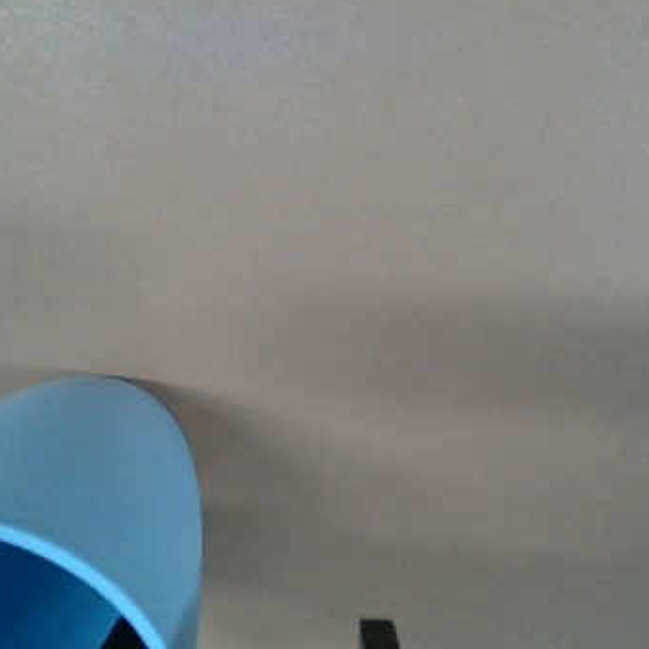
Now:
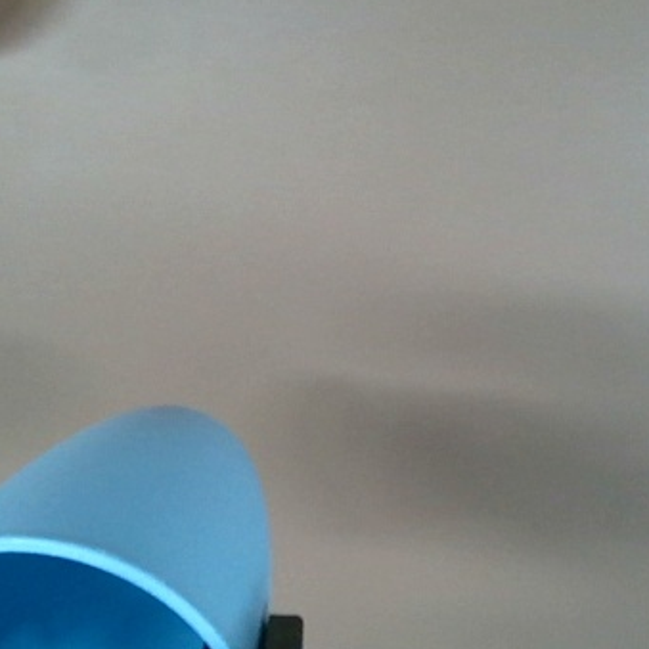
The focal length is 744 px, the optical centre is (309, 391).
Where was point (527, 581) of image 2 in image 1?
[440, 626]
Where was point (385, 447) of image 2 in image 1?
[146, 359]
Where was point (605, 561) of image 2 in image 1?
[590, 591]
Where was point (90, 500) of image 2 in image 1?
moved
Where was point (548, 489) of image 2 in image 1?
[475, 447]
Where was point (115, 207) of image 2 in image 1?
out of view
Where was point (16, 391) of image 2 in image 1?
out of view
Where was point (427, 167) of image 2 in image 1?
out of view
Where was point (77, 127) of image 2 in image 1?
out of view
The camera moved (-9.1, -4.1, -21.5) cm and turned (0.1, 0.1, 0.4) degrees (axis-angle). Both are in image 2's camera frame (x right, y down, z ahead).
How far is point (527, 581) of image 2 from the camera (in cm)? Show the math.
Same point in image 1: (440, 626)
Lens distortion: small
With the camera's turn undone = (440, 626) rotated by (-0.1, -0.1, -0.4) degrees = (440, 626)
Disparity in x = 440 - 527 = -87 px
Pixels from centre = 440 - 309 = 131 px
Depth = (focal length × move right - pixels from centre × move ahead) / disparity = (744 × (-9.1) - 131 × (-21.5)) / (-87) = (-6770.4 - (-2816.5)) / (-87) = -3953.9 / (-87) = 45.4 cm
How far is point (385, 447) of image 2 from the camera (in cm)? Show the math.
Same point in image 1: (146, 359)
Lens distortion: small
With the camera's turn undone = (146, 359) rotated by (-0.1, -0.1, -0.4) degrees = (144, 361)
Disparity in x = 144 - 385 = -241 px
Pixels from centre = 144 - 309 = -165 px
Depth = (focal length × move right - pixels from centre × move ahead) / disparity = (744 × (-9.1) - (-165) × (-21.5)) / (-241) = (-6770.4 - 3547.5) / (-241) = -10317.9 / (-241) = 42.8 cm
